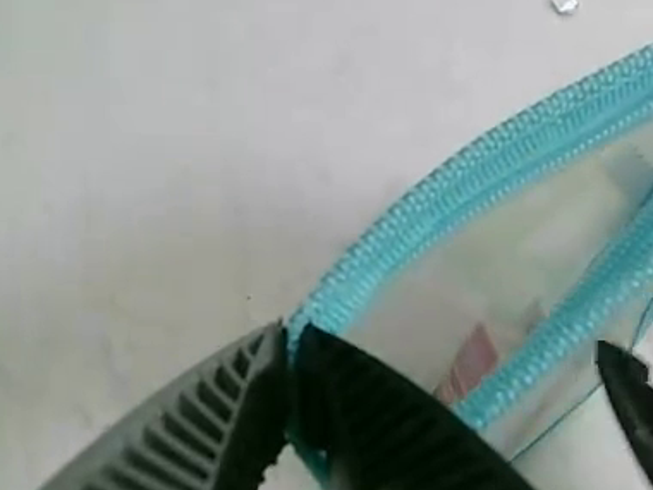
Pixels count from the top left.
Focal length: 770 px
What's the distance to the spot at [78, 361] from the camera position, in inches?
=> 12.7in
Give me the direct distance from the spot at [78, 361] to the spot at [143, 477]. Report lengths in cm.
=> 24.0cm
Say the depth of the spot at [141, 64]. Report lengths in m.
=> 0.364m
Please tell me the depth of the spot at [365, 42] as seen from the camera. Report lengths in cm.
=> 36.3cm
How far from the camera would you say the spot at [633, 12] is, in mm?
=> 361mm
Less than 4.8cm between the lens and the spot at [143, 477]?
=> No
